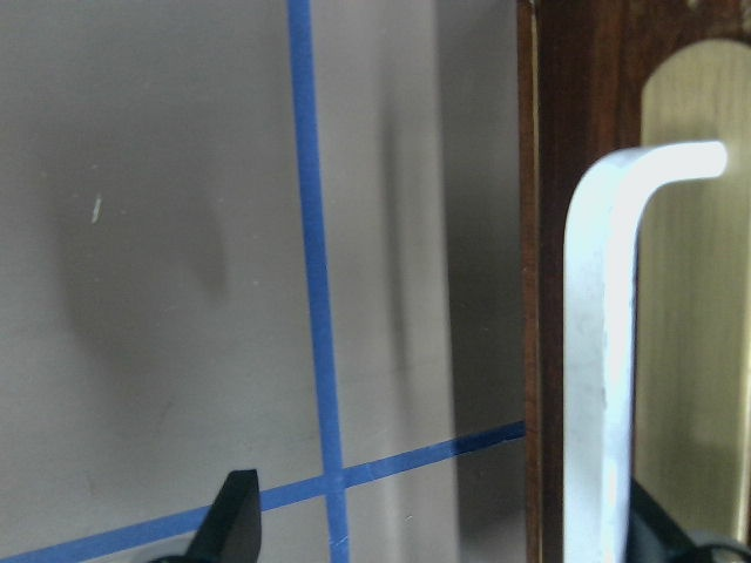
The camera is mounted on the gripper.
Q1. Say how the jaws should travel, in their own frame, to arrive at the brass-coloured plate @ 692,292. [cm] Use signs: + is left and down and forward.
A1. [-6.8, -5.7, -1.4]

Q2. Compute the lateral displacement of the white handle @ 600,352 from the center of the fingertips. [cm] Use signs: + is left.
A2. -3.9

